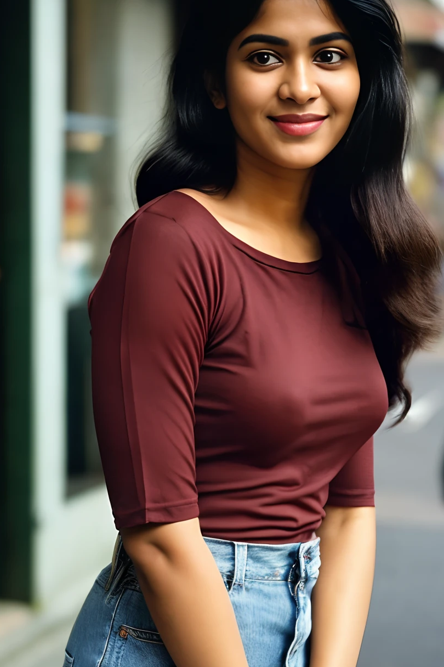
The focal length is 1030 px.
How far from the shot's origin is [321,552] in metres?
1.58

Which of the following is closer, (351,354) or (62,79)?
(351,354)

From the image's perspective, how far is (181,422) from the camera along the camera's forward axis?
127 cm

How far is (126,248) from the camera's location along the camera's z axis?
1.29m

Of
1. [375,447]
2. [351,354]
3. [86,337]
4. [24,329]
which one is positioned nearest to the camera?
[351,354]

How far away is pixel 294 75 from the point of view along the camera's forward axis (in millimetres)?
1389

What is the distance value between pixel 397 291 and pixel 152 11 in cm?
434

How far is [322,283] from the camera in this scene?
150 cm

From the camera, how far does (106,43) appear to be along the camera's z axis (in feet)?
16.8

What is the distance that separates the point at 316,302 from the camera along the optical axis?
1.47 m

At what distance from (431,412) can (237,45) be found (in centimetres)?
1012

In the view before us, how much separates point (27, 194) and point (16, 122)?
0.96 feet

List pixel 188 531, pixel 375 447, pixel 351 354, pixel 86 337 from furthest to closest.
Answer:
pixel 375 447 > pixel 86 337 > pixel 351 354 > pixel 188 531

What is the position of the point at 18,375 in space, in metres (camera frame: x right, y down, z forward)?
(-0.85, 0.18, 4.29)

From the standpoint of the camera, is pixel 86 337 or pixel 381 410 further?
pixel 86 337

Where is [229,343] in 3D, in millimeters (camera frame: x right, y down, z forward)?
(10, 13, 1330)

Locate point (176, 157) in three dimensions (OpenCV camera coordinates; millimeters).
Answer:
(-66, -255, 1497)

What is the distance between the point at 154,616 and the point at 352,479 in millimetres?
450

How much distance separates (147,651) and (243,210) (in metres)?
0.62

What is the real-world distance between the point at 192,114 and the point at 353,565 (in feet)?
2.33

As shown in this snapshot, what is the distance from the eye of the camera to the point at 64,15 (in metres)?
4.45

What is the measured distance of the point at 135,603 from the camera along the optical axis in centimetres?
137

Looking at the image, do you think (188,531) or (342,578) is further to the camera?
(342,578)
